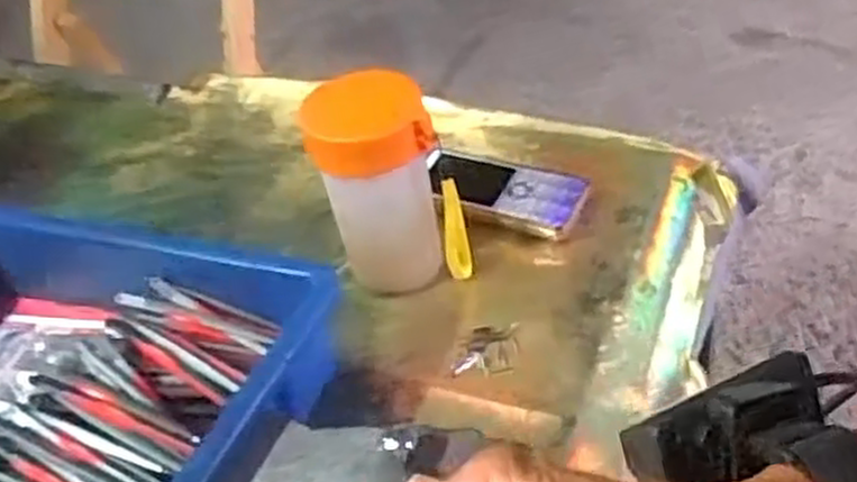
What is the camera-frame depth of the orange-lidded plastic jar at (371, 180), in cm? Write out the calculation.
Edges: (346, 74), (423, 289)
True size across the view ≈ 13.9 cm
Apparent size = √((423 - 346)² + (289 - 74)²) = 228 px
Focal length ≈ 870 px
Depth = focal length × true size / apparent size = 870 × 13.9 / 228 = 53.0 cm
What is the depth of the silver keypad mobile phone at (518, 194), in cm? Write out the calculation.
Edges: (427, 170), (586, 202)
True size across the view ≈ 11.2 cm
Apparent size = √((586 - 427)² + (202 - 170)²) = 162 px
Depth = focal length × true size / apparent size = 870 × 11.2 / 162 = 60.1 cm
